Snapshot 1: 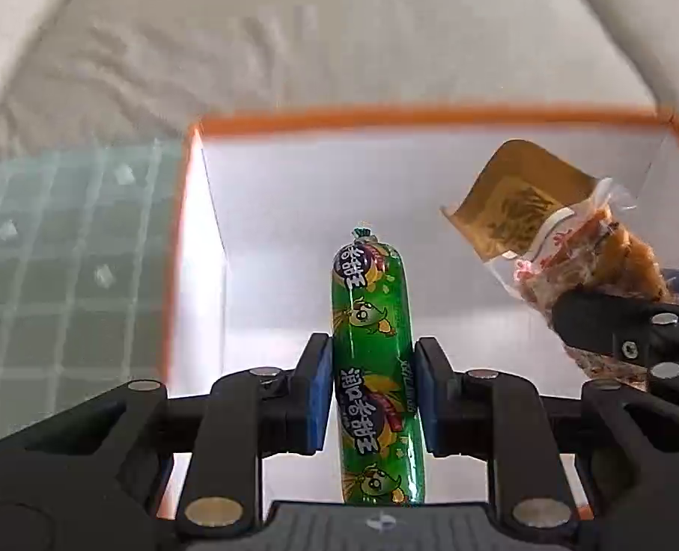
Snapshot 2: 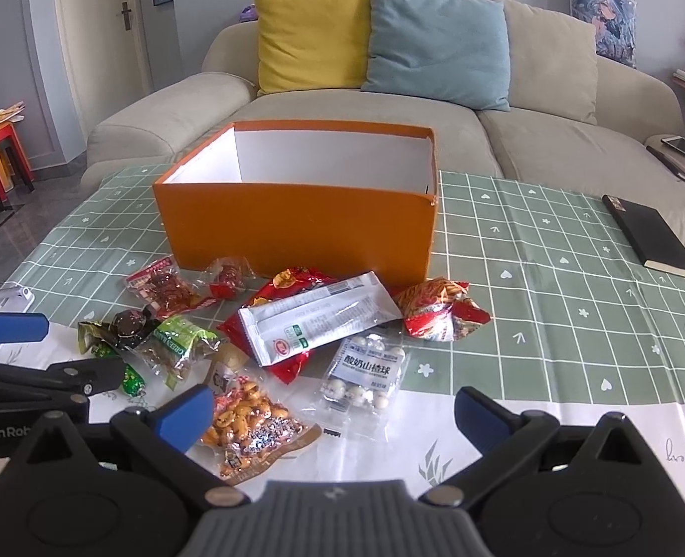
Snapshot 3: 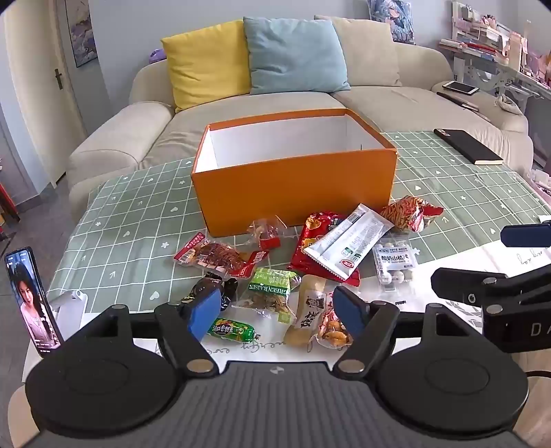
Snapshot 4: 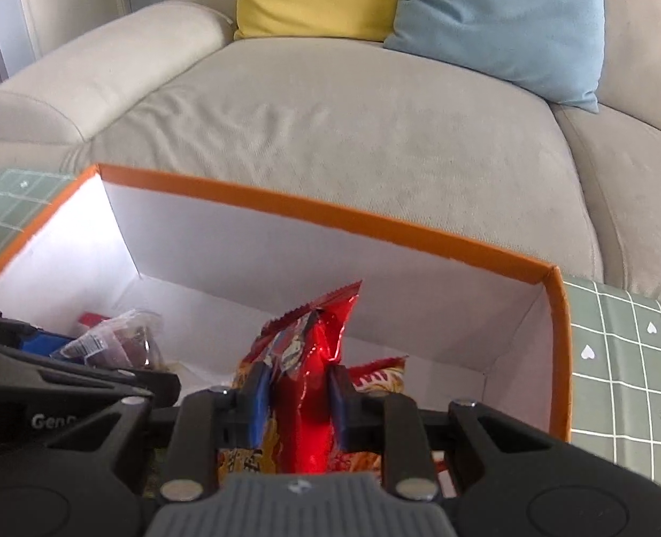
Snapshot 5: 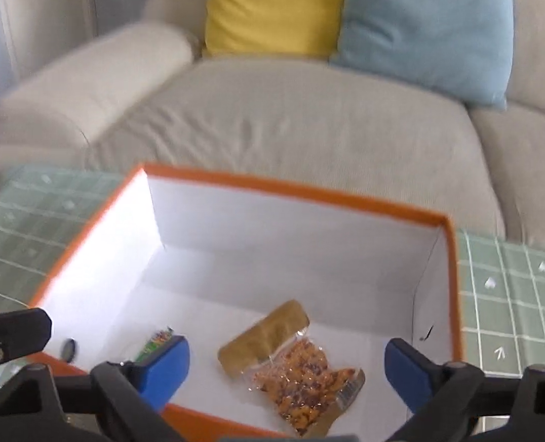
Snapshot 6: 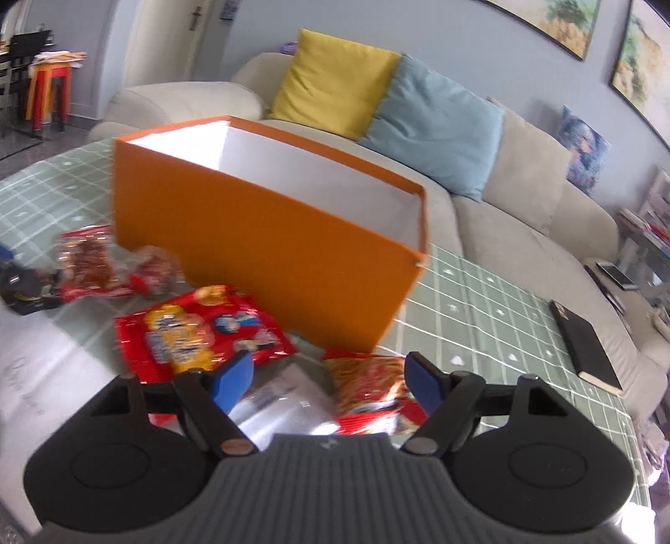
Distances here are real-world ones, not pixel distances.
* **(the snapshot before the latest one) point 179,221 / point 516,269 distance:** 0.413 m
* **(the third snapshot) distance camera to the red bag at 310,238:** 0.341 m
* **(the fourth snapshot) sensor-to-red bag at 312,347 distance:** 0.137 m
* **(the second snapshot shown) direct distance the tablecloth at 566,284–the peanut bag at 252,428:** 0.384 m
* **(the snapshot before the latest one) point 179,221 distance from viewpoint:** 0.395 m
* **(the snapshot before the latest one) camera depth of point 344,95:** 0.728 m
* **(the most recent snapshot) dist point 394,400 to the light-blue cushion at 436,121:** 0.966 m
